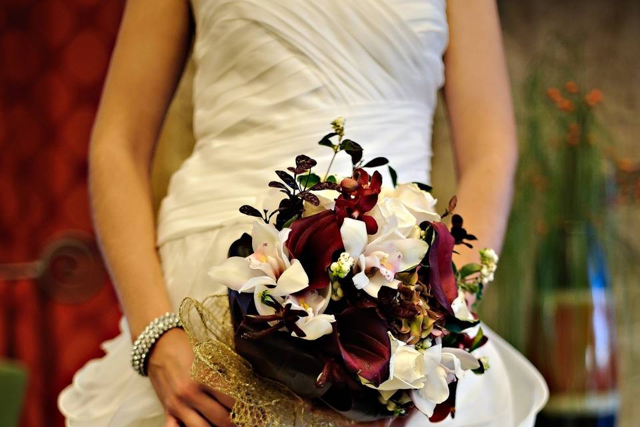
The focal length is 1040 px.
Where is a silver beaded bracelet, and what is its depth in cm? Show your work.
Location: (151, 339)
Opposite edges: (132, 365), (171, 313)
Size in the image = √((171 - 132)² + (365 - 313)²) = 65 px
Real size ≈ 6.0 cm
Depth = focal length · real size / size in the image = 1040 · 6.0 / 65 = 96.0 cm
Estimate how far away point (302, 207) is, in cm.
82.1
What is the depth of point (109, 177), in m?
1.064
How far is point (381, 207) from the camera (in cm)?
81.1
